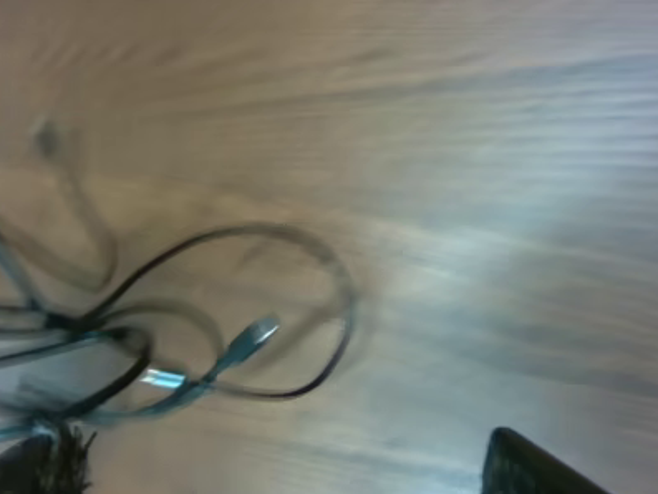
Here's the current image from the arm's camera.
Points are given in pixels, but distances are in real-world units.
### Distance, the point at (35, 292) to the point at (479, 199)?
About 450 mm.

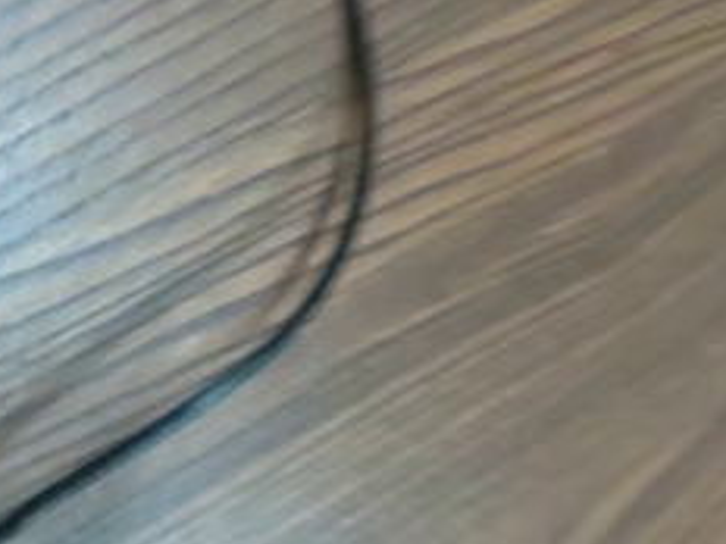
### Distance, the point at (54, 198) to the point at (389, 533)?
About 144 mm.

